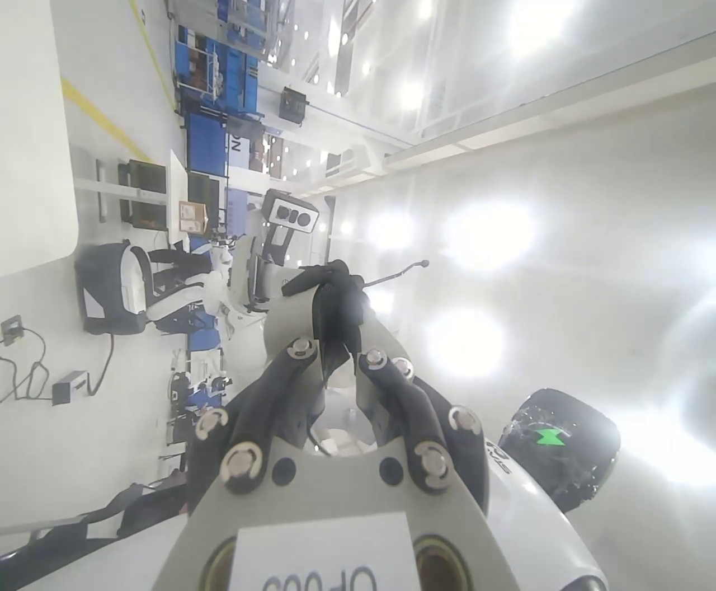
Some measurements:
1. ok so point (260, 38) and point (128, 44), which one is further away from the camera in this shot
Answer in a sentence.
Measured from the camera, the farther of point (260, 38) and point (128, 44) is point (260, 38).
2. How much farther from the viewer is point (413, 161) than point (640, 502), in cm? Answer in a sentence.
Depth-wise, point (413, 161) exceeds point (640, 502) by 193 cm.
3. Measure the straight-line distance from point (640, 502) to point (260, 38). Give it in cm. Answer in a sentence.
Point (260, 38) lies at a distance from point (640, 502) of about 873 cm.
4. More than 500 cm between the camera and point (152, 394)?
no
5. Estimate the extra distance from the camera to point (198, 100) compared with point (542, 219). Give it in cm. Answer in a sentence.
The camera's distance to point (198, 100) is greater than its distance to point (542, 219) by 98 cm.
